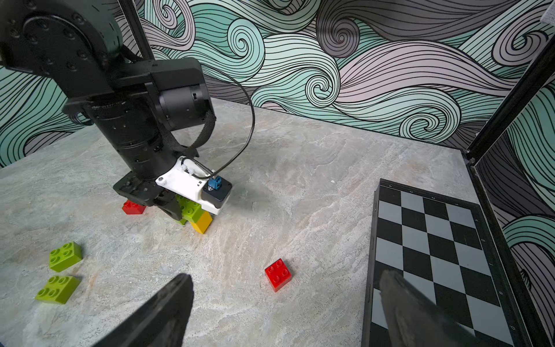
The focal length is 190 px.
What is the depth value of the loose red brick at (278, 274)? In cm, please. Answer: The depth is 30.4 cm.
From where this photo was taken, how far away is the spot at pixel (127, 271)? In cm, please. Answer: Depth: 32.3 cm.
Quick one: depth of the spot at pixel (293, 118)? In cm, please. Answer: Approximately 65.0 cm.
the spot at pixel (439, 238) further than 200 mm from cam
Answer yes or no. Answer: yes
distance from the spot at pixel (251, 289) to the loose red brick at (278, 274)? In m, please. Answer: I get 0.049 m.
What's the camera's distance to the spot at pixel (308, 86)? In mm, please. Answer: Approximately 667 mm.
